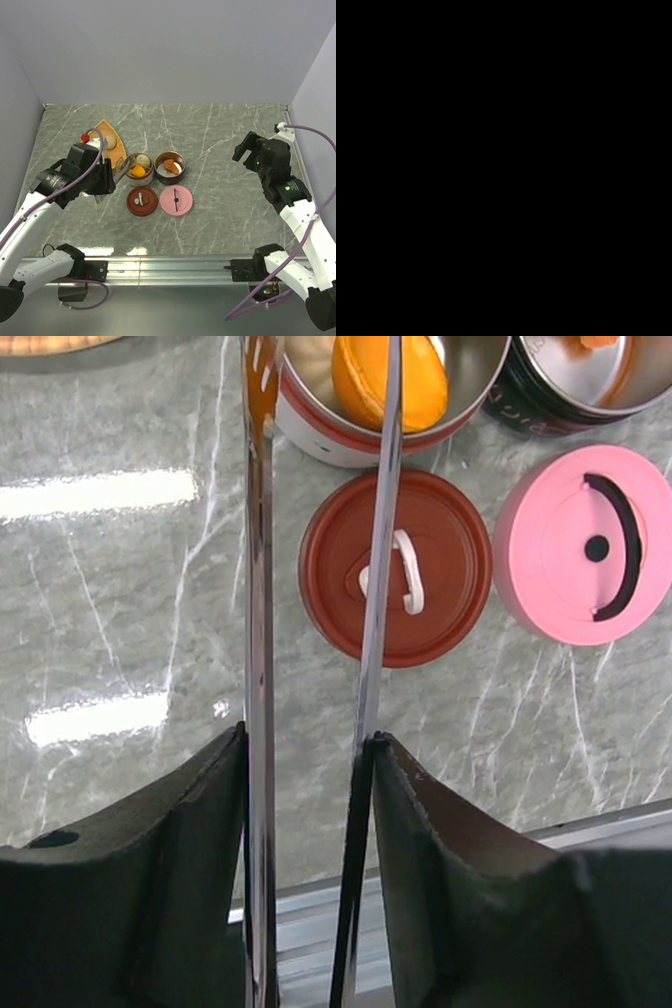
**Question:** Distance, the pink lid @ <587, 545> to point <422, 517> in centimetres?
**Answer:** Around 10.9 centimeters, point to point.

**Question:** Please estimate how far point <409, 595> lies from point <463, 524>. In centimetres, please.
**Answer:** Just about 5.3 centimeters.

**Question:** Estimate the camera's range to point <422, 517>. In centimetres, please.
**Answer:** I'd estimate 31.5 centimeters.

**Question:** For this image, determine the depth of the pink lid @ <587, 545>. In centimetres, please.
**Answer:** Roughly 33.8 centimeters.

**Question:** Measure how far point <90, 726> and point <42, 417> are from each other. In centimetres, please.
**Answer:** My estimate is 16.6 centimeters.

